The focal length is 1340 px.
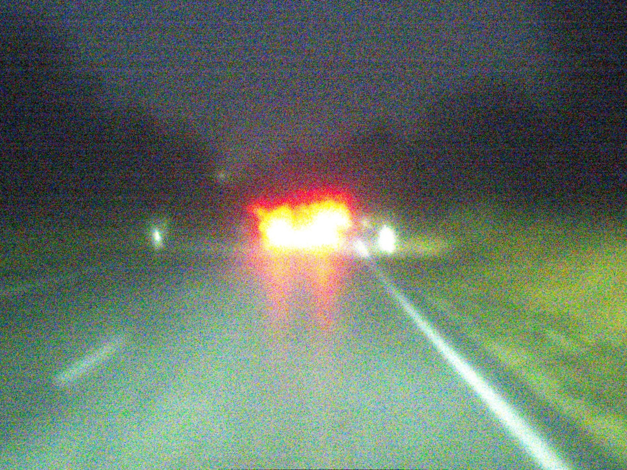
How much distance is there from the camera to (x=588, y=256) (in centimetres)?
2820

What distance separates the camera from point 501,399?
36.4 feet

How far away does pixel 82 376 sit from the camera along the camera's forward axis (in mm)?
12479

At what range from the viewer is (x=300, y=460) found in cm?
834

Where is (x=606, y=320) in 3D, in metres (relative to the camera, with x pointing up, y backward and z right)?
(-1.30, -20.49, 4.48)

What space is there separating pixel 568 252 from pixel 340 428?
73.0 ft

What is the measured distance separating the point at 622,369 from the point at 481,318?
5.34 m

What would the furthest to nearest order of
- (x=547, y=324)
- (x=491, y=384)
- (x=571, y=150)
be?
(x=571, y=150) > (x=547, y=324) > (x=491, y=384)

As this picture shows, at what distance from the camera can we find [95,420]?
978 centimetres

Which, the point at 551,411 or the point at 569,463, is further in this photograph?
the point at 551,411

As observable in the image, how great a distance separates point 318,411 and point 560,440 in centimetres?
197

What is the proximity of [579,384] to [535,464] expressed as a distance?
4118 millimetres

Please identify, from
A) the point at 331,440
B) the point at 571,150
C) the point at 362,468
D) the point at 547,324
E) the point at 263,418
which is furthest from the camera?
the point at 571,150

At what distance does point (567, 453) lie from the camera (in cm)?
847

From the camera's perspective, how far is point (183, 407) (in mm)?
10278

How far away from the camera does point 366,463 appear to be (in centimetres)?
810

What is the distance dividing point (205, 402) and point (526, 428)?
268cm

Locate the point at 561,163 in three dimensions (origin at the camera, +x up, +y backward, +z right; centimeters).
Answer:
(204, -3872, 717)

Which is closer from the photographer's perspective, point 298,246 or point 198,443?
point 198,443

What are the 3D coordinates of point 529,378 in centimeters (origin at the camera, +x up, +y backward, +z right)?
(-132, -1242, 200)

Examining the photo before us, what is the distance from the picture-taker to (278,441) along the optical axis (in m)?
8.82

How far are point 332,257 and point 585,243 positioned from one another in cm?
1065
